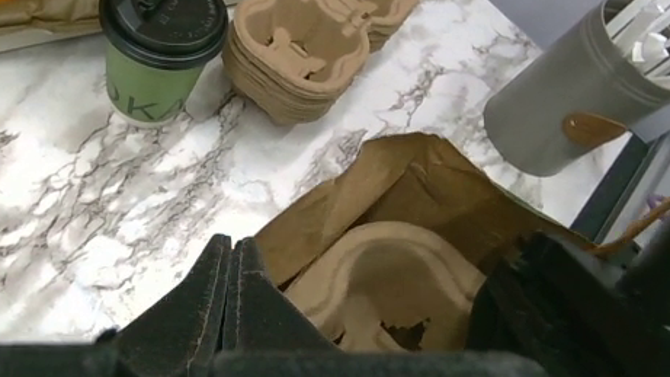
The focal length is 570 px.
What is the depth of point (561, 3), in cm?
67.5
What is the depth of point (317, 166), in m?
0.51
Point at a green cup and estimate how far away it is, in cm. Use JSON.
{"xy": [162, 12], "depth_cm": 38.1}
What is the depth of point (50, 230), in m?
0.41
